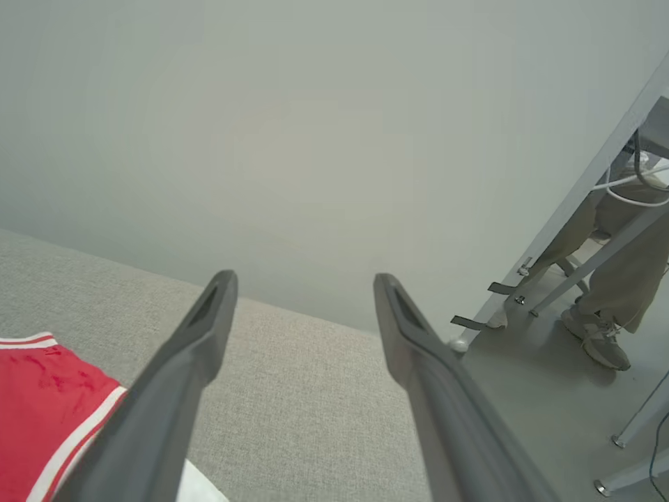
Prompt: Which sits closer to the camera, pixel <571, 385> or pixel <472, 142>, in this frame?
Response: pixel <472, 142>

Prompt: Report the point-to-point distance between pixel <472, 142> and pixel <258, 127>. [inches] A rough figure will do.
Response: 12 inches

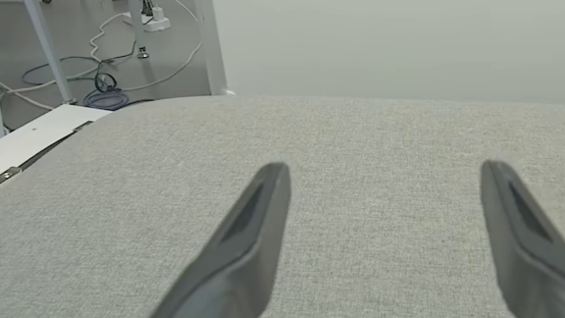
Prompt: Which sits closer to the camera, pixel <94, 304> or pixel <33, 129>, in this frame?
Response: pixel <94, 304>

Prompt: Report the point-to-point distance between pixel <366, 248> and pixel <94, 304>. [inches] A rough figure will do.
Response: 6 inches

